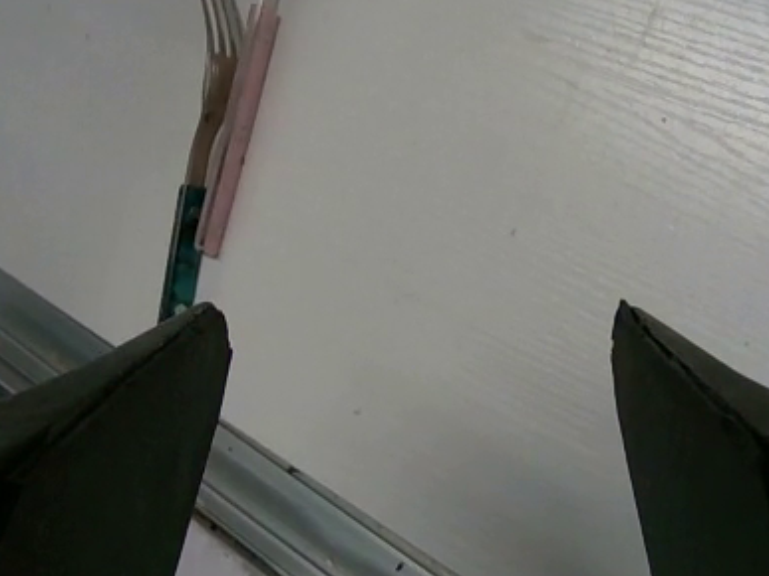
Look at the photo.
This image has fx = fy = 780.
Query: Does aligning the hand with the teal handle near (183,257) involve moving right? (Y/N)
Result: N
